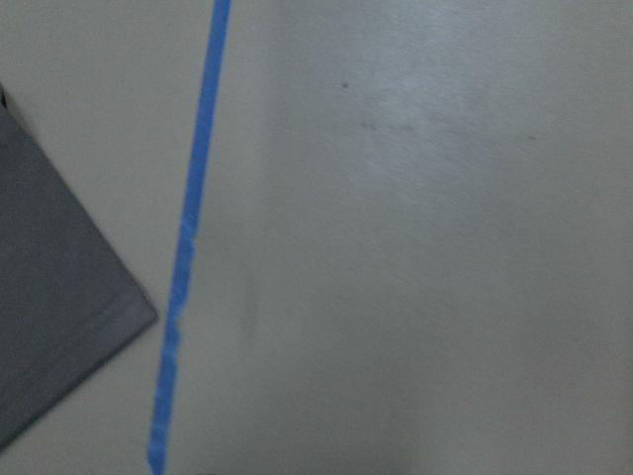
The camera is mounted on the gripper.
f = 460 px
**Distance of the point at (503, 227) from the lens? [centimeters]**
About 23.4 centimeters.

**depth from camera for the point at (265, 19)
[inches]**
About 10.3 inches.

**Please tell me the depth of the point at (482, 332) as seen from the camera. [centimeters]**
About 22.7 centimeters.

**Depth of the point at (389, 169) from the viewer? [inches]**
About 9.6 inches.

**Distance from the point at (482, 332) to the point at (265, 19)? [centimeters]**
About 20.8 centimeters.

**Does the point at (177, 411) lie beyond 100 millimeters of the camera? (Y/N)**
Y.

